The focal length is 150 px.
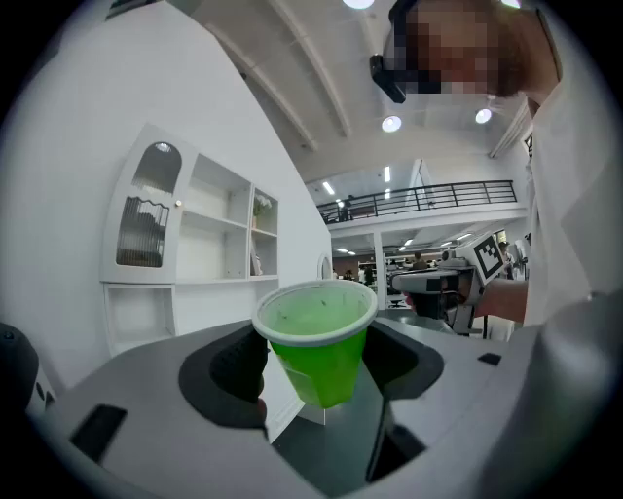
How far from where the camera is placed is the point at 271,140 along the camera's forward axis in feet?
4.910

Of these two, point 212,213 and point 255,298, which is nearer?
point 212,213

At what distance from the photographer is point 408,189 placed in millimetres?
3894

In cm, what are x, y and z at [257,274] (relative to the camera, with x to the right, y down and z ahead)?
(-37.2, 18.2, 94.9)

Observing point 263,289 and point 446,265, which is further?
point 263,289

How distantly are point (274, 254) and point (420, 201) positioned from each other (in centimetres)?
474.6

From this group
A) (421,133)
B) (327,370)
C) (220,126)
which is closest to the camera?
(327,370)

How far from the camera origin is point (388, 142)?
377.4cm

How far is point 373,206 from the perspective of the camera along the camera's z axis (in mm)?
4355

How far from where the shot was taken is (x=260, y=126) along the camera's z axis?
51.64 inches

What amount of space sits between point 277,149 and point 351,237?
3515 millimetres

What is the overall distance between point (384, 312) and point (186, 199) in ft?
15.121

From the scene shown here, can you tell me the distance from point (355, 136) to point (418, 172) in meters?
2.684

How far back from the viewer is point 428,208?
3.672m

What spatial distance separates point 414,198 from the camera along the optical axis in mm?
3943

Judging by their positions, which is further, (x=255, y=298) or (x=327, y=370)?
(x=255, y=298)

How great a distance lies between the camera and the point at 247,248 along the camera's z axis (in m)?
0.854

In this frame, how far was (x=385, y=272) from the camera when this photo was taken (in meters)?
3.951

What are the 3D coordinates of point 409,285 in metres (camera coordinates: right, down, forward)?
(0.143, 0.056, 0.192)

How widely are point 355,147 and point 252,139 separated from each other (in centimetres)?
415.6

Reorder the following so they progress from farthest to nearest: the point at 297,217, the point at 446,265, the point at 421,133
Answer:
the point at 421,133 → the point at 297,217 → the point at 446,265

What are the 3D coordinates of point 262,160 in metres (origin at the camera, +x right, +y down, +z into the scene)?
(-0.513, -0.889, 1.330)

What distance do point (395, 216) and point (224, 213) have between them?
423.0 cm
